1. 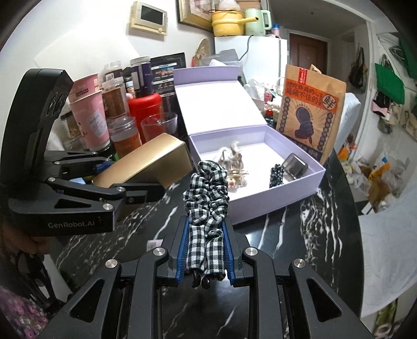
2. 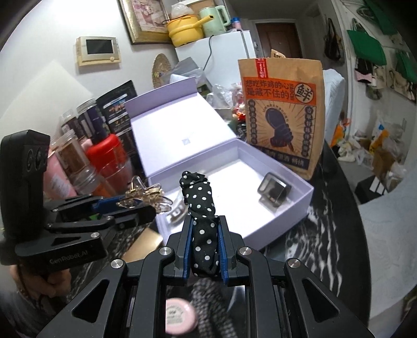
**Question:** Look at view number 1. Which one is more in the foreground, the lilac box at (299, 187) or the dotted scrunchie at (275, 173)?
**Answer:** The lilac box

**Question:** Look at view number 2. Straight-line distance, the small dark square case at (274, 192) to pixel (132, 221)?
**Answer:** 21.1 cm

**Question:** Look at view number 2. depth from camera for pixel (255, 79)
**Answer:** 23.8 cm

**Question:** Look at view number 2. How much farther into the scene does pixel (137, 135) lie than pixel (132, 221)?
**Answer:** 25.2 cm

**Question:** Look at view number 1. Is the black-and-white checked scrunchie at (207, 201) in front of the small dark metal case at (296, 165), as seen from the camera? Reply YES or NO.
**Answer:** YES

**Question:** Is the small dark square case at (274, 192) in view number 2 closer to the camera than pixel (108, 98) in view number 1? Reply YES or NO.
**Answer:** YES

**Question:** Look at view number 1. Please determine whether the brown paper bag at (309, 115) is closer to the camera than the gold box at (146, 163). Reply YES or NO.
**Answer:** NO

